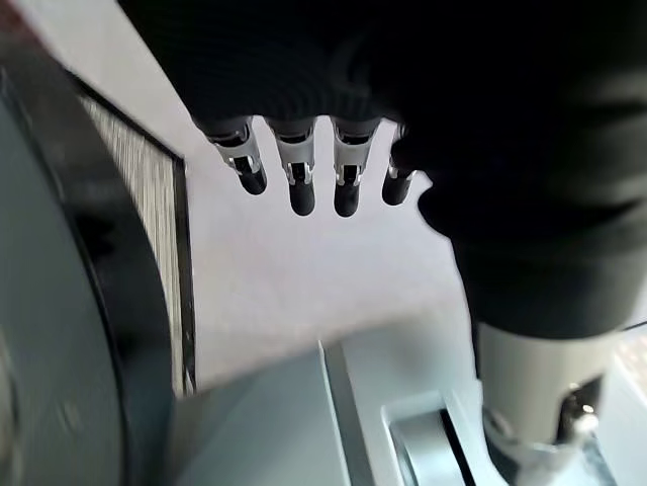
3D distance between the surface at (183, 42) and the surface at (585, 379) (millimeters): 112
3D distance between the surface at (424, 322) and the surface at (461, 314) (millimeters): 24
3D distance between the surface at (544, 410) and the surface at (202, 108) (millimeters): 115
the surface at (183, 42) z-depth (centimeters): 6
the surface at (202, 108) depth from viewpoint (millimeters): 82
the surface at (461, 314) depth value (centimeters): 20
